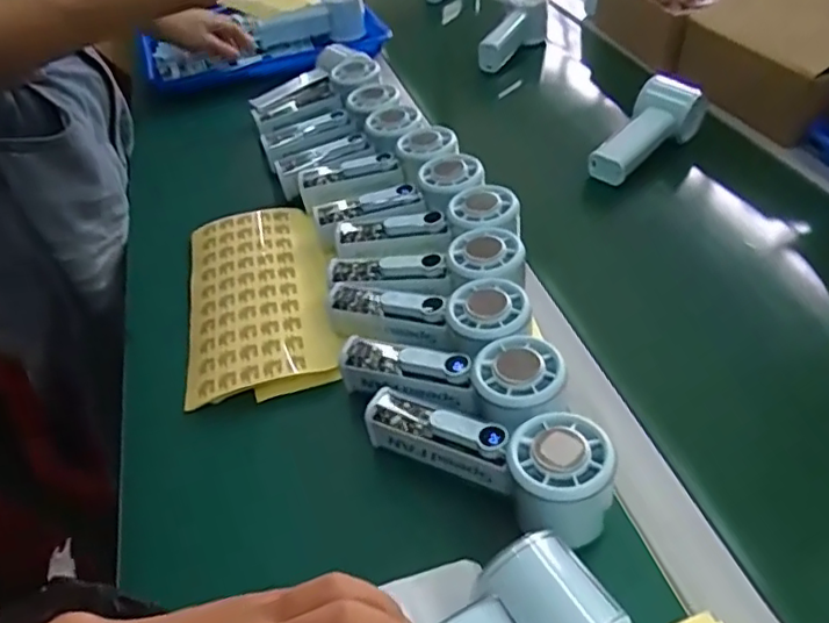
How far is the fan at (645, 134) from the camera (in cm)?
69.6
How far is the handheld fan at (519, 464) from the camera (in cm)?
39.9
